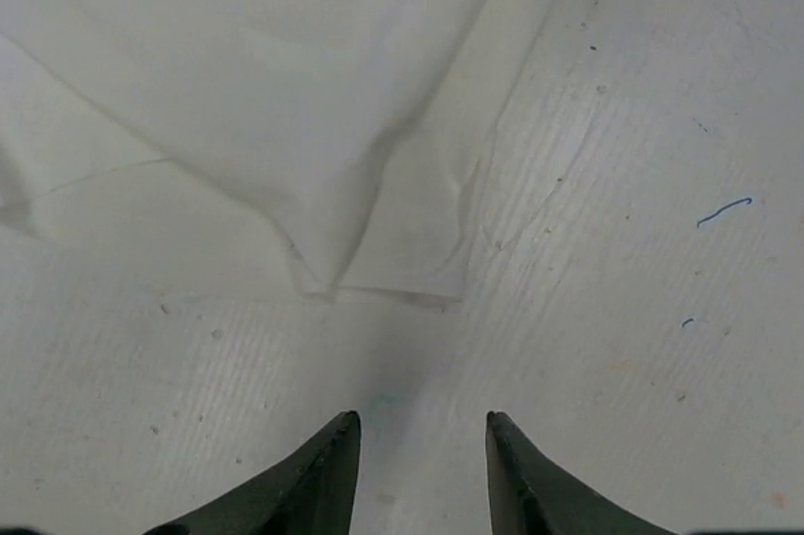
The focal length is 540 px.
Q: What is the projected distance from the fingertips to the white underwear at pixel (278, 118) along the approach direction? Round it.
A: 9 centimetres
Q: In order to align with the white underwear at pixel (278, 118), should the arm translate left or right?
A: Left
